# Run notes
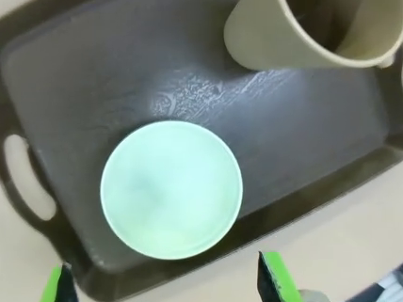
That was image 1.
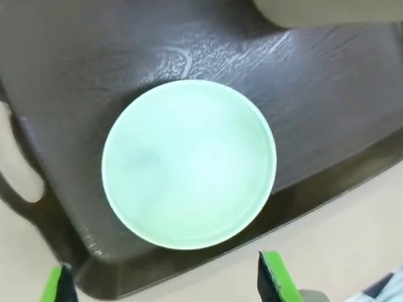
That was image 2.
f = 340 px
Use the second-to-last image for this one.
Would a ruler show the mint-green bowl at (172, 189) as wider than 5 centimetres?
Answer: yep
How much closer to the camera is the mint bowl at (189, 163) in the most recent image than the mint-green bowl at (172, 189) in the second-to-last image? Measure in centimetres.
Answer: 5.2
